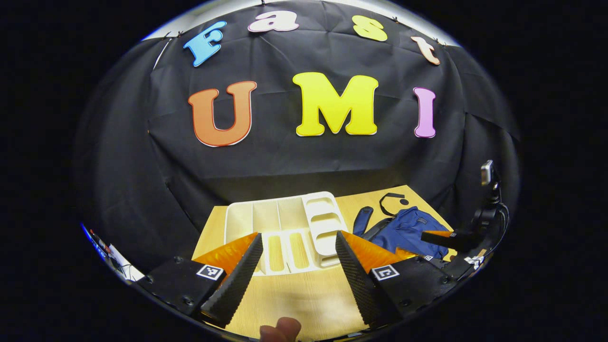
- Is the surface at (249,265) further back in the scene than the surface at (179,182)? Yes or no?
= no
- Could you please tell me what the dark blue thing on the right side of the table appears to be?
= A crumpled piece of dark blue fabric
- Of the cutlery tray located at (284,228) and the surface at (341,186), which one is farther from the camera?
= surface at (341,186)
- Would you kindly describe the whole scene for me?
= A round fisheye view shows a light wooden table holding a pale divided tray, with dark blue fabric to its right. Behind it hangs a black cloth with large colourful letters on it. Gripper fingers with orange parts reach in from the lower left and right, and a bit of someone's fingers shows at the bottom.
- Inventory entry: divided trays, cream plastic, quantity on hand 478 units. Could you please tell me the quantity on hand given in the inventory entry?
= 478 units
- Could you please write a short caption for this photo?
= A fisheye view from a gripper shows a wooden table set before a black curtain decorated with colourful letters.
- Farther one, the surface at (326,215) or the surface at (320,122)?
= surface at (320,122)
